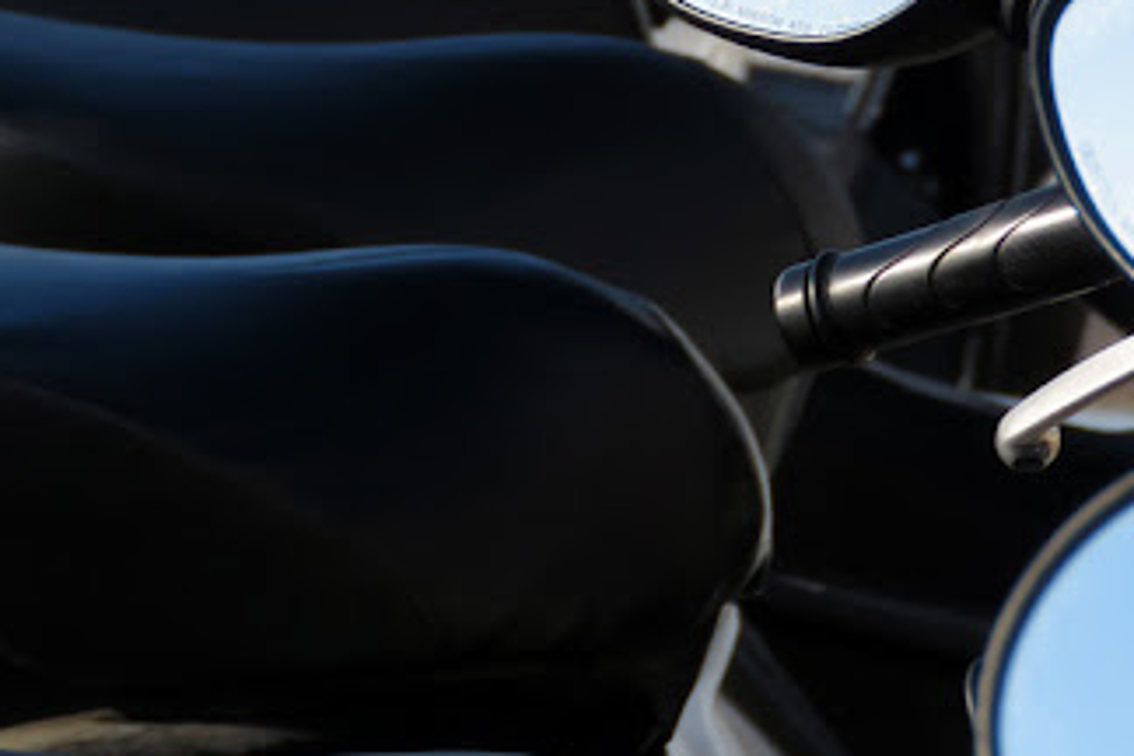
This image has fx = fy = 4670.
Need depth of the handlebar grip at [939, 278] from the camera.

113.2 cm.

